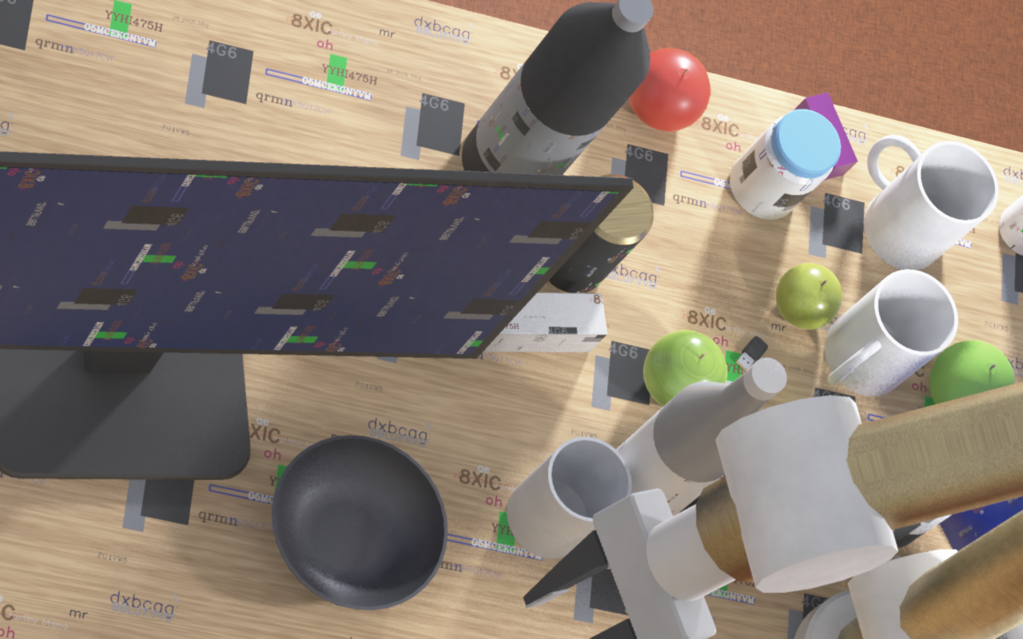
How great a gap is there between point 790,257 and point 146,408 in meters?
0.640

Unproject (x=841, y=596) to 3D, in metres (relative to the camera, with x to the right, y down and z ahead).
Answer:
(0.287, 0.241, 2.806)

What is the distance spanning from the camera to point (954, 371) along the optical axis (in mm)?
2903

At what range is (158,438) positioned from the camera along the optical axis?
267.0 cm

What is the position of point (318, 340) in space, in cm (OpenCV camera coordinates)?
(-15.7, 1.7, 263.1)

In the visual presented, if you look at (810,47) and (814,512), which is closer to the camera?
(814,512)

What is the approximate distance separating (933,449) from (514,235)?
45.4 cm

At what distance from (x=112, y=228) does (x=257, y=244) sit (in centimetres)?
11.8

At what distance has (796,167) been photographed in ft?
9.420

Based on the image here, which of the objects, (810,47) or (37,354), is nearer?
(37,354)

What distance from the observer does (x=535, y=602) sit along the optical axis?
7.733ft

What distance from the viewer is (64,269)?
243.0 centimetres

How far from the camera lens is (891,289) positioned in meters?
2.904

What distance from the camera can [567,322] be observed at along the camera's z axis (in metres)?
2.802

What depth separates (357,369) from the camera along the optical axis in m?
2.767

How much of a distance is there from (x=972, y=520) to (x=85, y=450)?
31.15 inches

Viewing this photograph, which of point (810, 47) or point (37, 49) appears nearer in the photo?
point (37, 49)
